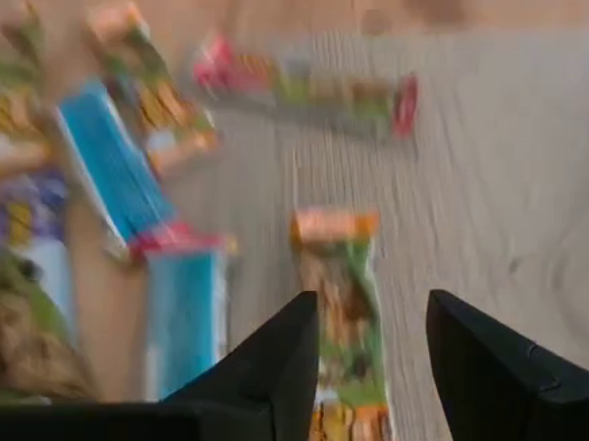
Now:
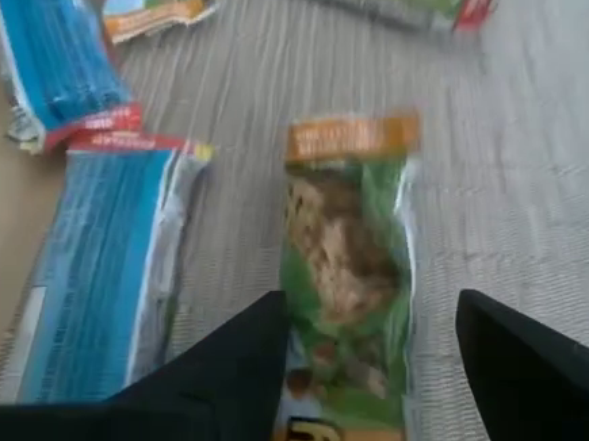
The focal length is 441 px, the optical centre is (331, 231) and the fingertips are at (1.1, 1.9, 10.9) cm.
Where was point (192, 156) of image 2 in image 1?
[227, 250]
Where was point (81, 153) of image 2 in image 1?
[158, 259]
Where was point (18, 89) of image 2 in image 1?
[107, 219]
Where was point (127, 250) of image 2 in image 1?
[199, 321]
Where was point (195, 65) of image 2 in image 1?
[216, 180]
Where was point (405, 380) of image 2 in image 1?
[384, 376]
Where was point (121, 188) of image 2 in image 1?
[191, 281]
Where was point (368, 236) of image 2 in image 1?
[353, 291]
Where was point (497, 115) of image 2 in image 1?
[428, 188]
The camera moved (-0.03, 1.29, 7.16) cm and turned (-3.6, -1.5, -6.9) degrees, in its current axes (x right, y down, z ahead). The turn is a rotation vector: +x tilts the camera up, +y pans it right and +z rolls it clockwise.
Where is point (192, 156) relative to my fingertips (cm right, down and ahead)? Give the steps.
Same point in image 1: (227, 250)
Lens distortion: small
With the camera's turn undone = (227, 250) rotated by (3.6, 1.5, 6.9) degrees = (239, 210)
Disparity in y = 210 − 156 = 54 px
Pixels from centre = 210 − 231 = -21 px
Depth = (focal length × move down − pixels from centre × move ahead) / disparity = (441 × 1.29 − (-21) × 7.16) / 54 = (568.89 − (-150.36)) / 54 = 719.25 / 54 = 13.3 cm
Right of the camera = (x − centre x) × depth / focal length = (192 − 331) × 13.3 / 441 = -4.2 cm
Down from the camera = (y − centre y) × depth / focal length = (156 − 231) × 13.3 / 441 = -2.3 cm
Offset = (right, down, depth) − fingertips = (-4.2, -2.3, 13.3) − (1.1, 1.9, 10.9) = (-5.3, -4.2, 2.4) cm
Between the fingers? no
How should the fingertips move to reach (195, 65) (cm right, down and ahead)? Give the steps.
Same point in image 1: (216, 180)
Lens distortion: small
With the camera's turn undone = (216, 180) rotated by (3.6, 1.5, 6.9) degrees = (236, 139)
Disparity in y = 139 − 65 = 74 px
Pixels from centre = 139 − 231 = -92 px
Depth = (focal length × move down − pixels from centre × move ahead) / disparity = (441 × 1.29 − (-92) × 7.16) / 74 = (568.89 − (-658.72)) / 74 = 1227.61 / 74 = 16.6 cm
Right of the camera = (x − centre x) × depth / focal length = (195 − 331) × 16.6 / 441 = -5.1 cm
Down from the camera = (y − centre y) × depth / focal length = (65 − 231) × 16.6 / 441 = -6.2 cm
Offset = (right, down, depth) − fingertips = (-5.1, -6.2, 16.6) − (1.1, 1.9, 10.9) = (-6.2, -8.1, 5.7) cm
Between the fingers? no
